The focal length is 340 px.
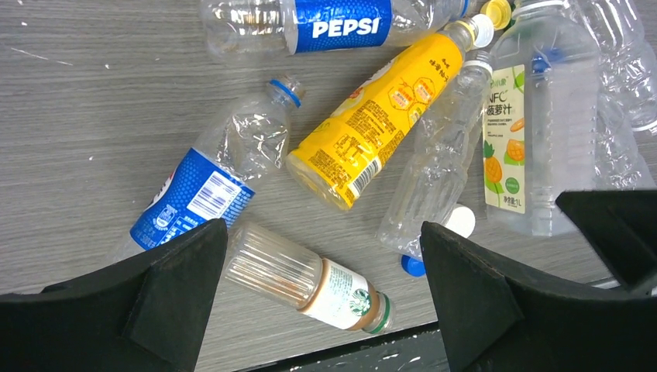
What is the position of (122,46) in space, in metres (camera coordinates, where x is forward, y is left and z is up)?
(0.257, 0.159, 0.108)

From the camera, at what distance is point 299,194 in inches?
12.46

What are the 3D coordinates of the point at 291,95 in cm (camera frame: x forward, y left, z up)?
(26.0, 2.9, 7.1)

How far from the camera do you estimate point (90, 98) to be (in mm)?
256

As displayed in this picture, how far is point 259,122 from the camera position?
0.252 meters

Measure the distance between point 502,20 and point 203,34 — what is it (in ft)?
0.952

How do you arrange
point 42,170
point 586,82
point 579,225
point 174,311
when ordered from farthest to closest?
point 586,82, point 42,170, point 579,225, point 174,311

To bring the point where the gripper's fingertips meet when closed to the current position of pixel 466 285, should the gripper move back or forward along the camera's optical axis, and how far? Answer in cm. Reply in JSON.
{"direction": "back", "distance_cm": 4.7}

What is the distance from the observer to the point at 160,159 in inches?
10.88

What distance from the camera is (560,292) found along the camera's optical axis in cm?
6.9

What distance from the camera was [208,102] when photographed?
0.918 feet

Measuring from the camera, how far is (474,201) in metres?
0.375

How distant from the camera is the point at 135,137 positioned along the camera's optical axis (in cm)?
26.9

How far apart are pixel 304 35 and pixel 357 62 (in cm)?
7.8

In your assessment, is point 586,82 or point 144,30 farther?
point 586,82

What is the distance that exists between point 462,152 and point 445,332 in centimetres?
22.6

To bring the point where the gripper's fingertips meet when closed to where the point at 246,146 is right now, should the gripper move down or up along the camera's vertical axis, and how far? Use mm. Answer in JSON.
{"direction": "up", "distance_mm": 48}

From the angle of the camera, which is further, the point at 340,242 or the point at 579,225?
the point at 340,242

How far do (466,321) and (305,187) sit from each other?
0.213 meters

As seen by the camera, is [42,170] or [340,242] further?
[340,242]

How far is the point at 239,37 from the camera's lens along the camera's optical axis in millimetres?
249

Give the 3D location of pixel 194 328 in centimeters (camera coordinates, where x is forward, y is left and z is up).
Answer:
(11.3, 4.6, -4.8)

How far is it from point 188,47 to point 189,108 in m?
0.049

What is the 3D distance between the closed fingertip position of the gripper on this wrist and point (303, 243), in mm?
180

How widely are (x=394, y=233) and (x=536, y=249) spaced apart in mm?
219

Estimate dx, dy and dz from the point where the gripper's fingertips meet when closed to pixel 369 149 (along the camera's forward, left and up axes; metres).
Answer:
(0.103, -0.034, 0.047)

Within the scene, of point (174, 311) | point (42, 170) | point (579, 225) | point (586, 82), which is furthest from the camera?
point (586, 82)
